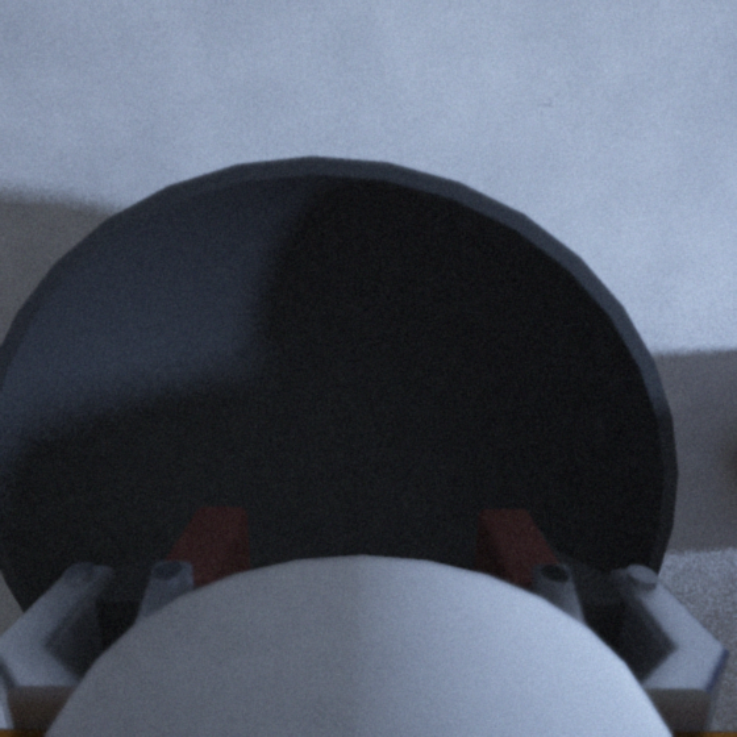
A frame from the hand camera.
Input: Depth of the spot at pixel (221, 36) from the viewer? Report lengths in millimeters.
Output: 111 millimeters
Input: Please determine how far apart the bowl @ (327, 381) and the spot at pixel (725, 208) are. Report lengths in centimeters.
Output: 11.6 centimeters
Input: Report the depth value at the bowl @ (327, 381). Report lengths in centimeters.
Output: 13.1 centimeters
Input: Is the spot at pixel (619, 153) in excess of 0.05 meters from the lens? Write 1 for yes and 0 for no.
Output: 1
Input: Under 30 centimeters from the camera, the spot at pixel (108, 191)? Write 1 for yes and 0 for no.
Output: 1
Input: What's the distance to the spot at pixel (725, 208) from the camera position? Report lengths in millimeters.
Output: 122 millimeters
